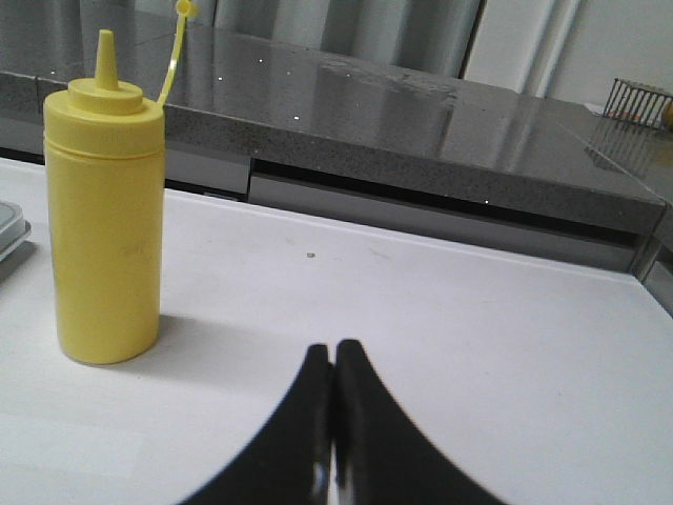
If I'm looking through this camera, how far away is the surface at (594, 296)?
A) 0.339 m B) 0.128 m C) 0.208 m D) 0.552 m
D
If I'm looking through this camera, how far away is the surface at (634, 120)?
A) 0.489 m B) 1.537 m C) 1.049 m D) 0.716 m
C
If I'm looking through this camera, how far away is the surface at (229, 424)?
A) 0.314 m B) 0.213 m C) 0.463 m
A
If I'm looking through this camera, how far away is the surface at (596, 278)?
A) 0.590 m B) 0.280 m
A
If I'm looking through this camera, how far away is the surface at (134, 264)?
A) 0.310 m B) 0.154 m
A
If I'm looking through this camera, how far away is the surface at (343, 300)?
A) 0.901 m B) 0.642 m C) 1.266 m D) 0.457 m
D
